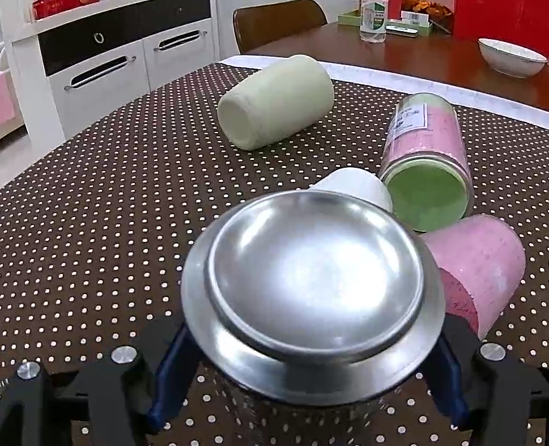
Say whether the metal cup seen at x=312, y=294 sits closer to the lens than the pale green cup seen at x=275, y=110 does. (yes/no)
Answer: Yes.
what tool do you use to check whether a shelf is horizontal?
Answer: A spirit level
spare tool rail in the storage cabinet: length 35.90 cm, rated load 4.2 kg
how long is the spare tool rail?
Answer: 35.90 cm
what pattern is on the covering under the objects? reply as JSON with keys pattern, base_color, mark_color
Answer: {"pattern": "polka dots", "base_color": "dark brown", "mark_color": "white"}
does the surface at x=365, y=181 sit further than 40 cm away from the lens
(yes/no)
Answer: No.
Compare the depth of the pink cup seen at x=482, y=266 and the surface at x=250, y=272. Which is farther?
Answer: The pink cup seen at x=482, y=266.
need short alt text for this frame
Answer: Gripper at a silver-topped object on a tabletop with pastel containers.
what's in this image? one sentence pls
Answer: A black gripper is around a silver-topped round object over a table, with several pastel cylindrical items lying nearby and furniture in the background.
